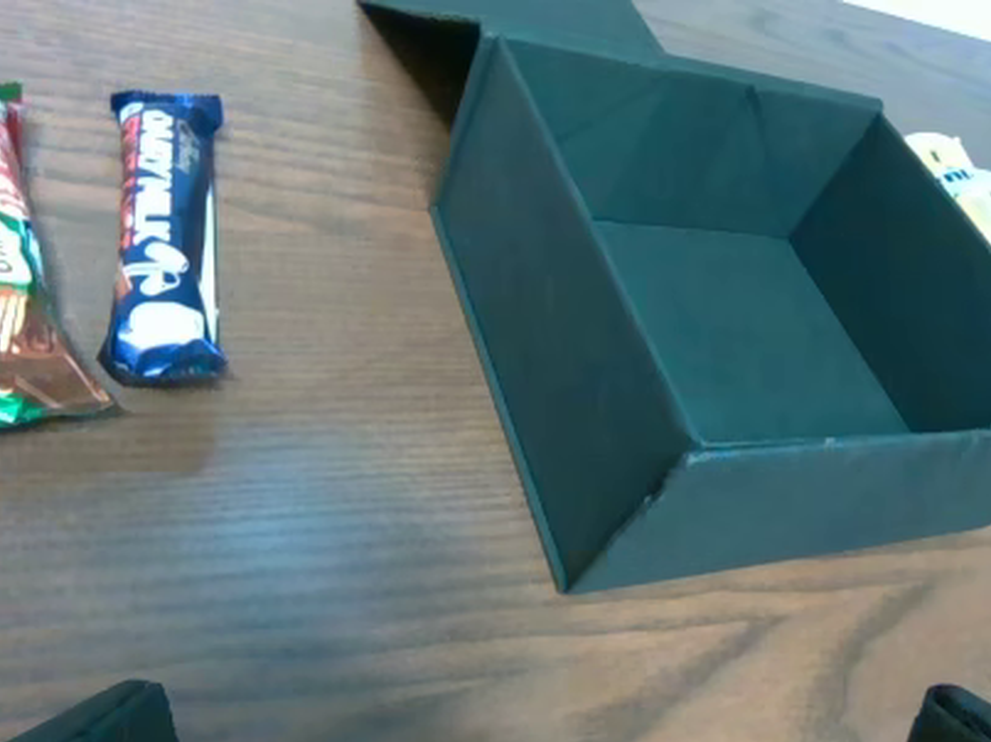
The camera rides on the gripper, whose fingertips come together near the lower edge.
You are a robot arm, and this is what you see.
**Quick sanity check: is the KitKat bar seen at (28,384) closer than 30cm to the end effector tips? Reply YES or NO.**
YES

